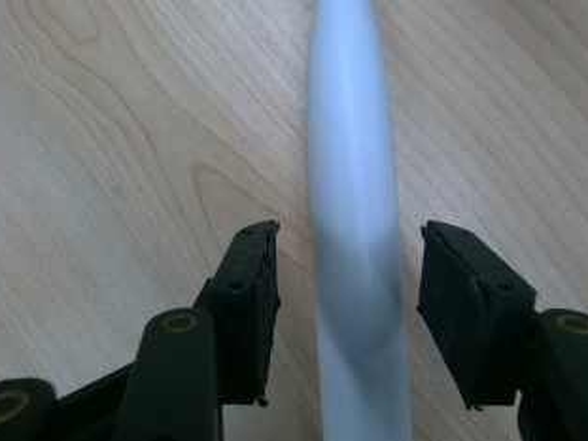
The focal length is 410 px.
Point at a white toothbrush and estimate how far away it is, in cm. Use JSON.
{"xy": [350, 144], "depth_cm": 11.2}
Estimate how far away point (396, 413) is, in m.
0.092
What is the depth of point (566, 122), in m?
0.128
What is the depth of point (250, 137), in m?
0.131
